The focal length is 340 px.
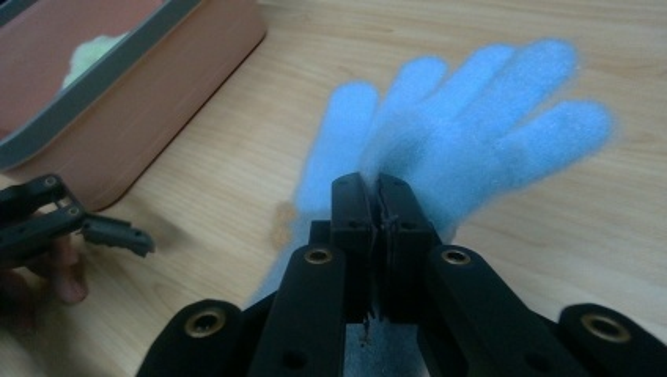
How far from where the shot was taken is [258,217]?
23.9 cm

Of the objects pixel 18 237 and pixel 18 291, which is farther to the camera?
pixel 18 291

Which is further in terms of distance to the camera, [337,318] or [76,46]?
[76,46]

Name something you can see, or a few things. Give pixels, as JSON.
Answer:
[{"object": "fluffy blue glove", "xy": [472, 118]}]

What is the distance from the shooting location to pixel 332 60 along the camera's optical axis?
309mm

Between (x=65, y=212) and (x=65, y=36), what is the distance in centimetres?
26.1

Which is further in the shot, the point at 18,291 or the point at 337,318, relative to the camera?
the point at 18,291

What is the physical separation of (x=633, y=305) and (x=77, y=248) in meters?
0.355

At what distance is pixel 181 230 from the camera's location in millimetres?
248

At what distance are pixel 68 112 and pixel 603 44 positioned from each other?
37.7 cm

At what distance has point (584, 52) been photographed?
0.832 feet

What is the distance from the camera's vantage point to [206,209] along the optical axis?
0.253m

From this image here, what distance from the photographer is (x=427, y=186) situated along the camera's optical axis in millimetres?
102

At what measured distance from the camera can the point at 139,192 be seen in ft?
0.907

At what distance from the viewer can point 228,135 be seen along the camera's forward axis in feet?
0.942

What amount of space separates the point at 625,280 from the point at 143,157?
330 mm

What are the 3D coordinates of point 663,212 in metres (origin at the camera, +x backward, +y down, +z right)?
(-0.185, 0.013, 0.179)

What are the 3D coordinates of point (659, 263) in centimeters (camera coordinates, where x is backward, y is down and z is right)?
(-17.3, 3.8, 16.6)
